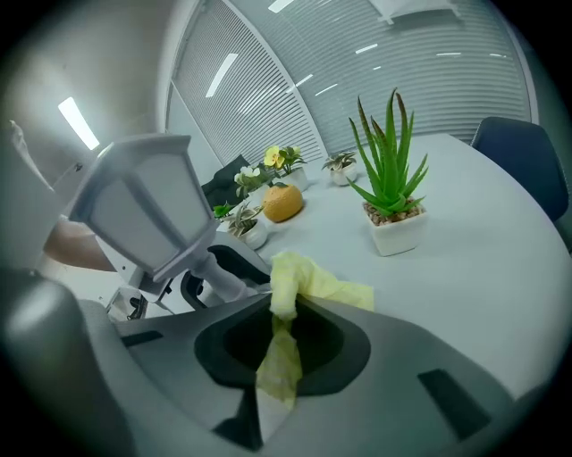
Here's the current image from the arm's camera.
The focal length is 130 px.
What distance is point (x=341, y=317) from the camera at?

Estimated at 6.2 centimeters.

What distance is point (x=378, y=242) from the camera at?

Estimated at 10.9 centimeters.

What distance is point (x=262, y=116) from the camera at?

Estimated at 72.3 centimeters.

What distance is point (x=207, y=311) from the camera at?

Estimated at 6.5 centimeters.

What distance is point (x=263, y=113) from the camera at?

Estimated at 70.7 centimeters.

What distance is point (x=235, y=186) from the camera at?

Estimated at 102.2 centimeters.

